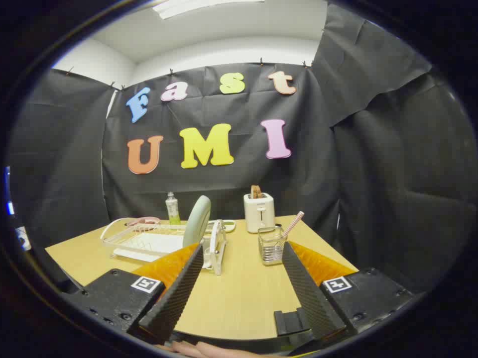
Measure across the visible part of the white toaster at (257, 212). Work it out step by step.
Physical size ~ 12.2 cm
Edge pixels: (245, 214), (274, 211)
Apparent size = sqrt((274 - 245)**2 + (214 - 211)**2) = 29 px
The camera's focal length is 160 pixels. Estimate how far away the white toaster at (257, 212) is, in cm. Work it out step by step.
Depth = focal length * physical size / apparent size = 160 * 12.2 / 29 = 67.3 cm
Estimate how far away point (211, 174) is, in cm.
99.5
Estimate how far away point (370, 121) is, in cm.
55.2
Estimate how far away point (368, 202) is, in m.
0.67
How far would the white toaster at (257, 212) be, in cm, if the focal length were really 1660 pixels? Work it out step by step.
Depth = focal length * physical size / apparent size = 1660 * 12.2 / 29 = 698.3 cm
